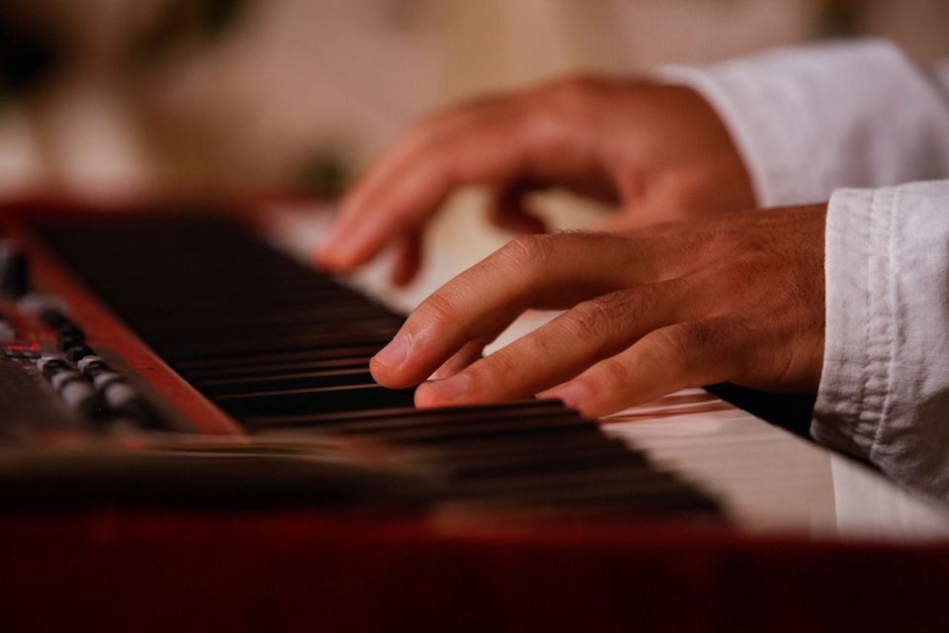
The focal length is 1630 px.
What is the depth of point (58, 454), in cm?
51.8
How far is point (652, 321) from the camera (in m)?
0.675
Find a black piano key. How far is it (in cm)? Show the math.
Position in the image: (315, 400)
Edge pixels: (216, 404), (414, 394)
Size in pixels = √((414 - 216)² + (404 - 394)²) = 198 px
Actual size ≈ 8.0 cm
Distance from the camera = focal length × actual size / size in pixels = 1630 × 8.0 / 198 = 65.9 cm
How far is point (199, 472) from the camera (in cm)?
52.3
